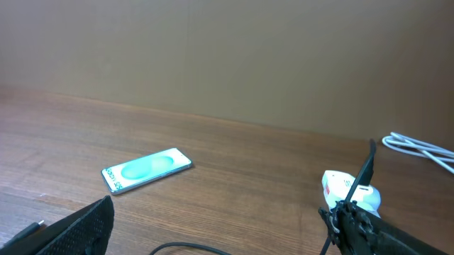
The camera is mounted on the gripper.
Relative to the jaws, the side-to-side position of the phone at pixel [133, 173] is 15.6 centimetres to the left.
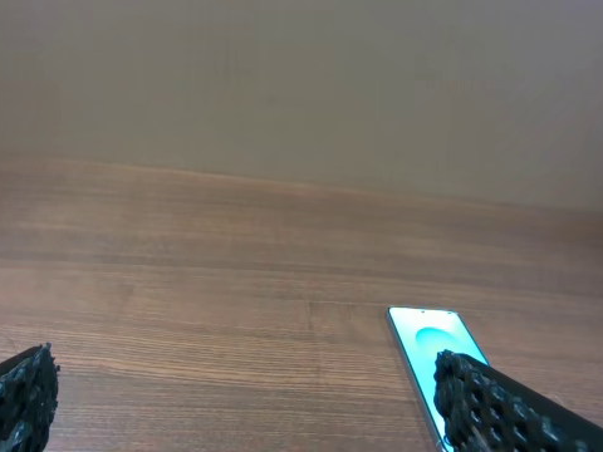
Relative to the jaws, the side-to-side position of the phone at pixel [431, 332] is 15.8 centimetres to the right.
